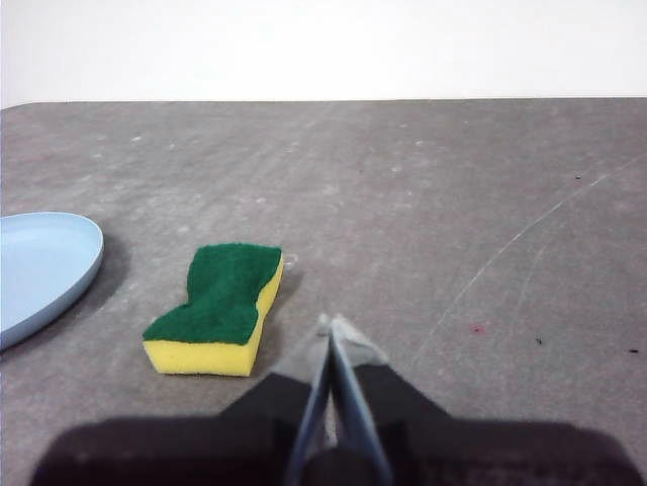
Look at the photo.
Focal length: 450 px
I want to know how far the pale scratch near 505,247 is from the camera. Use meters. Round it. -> 0.38
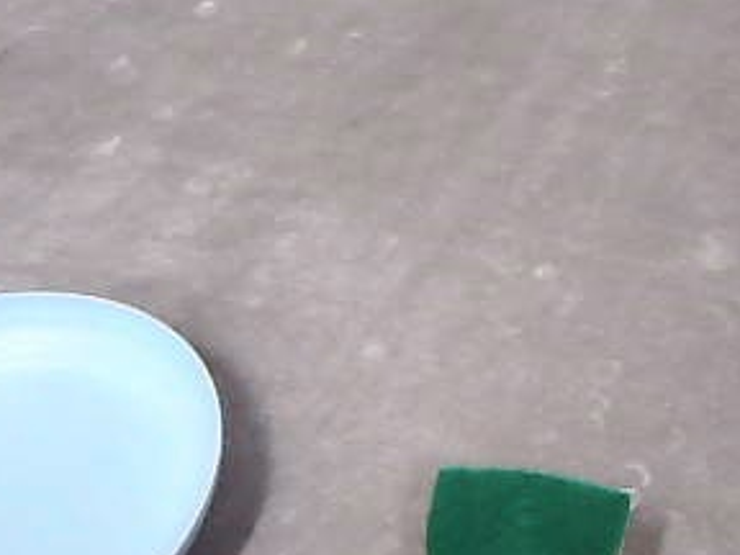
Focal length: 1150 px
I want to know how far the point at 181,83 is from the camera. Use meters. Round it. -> 0.67
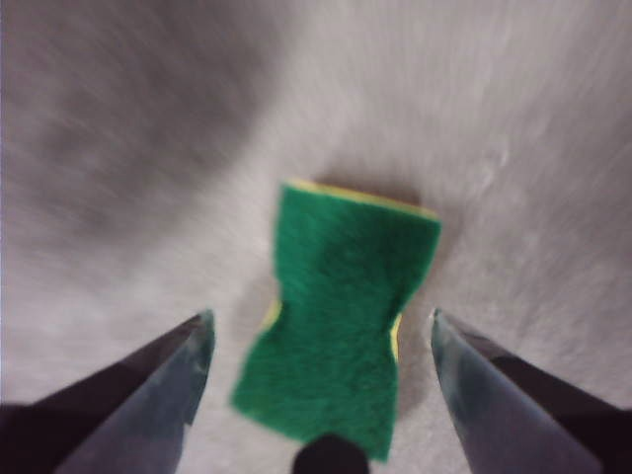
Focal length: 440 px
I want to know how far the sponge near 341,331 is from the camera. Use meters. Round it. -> 0.18
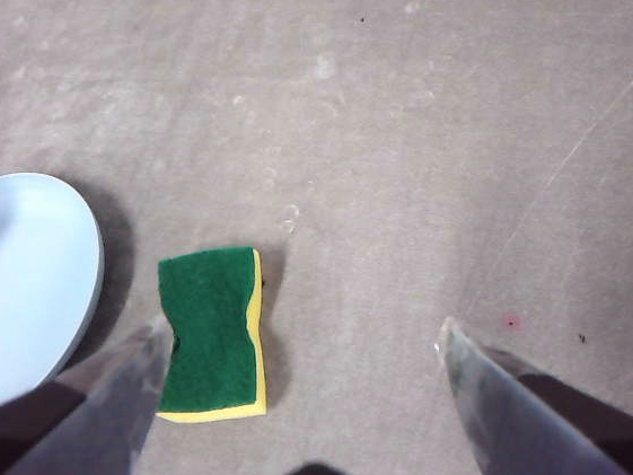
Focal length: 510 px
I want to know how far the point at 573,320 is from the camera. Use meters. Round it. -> 0.29
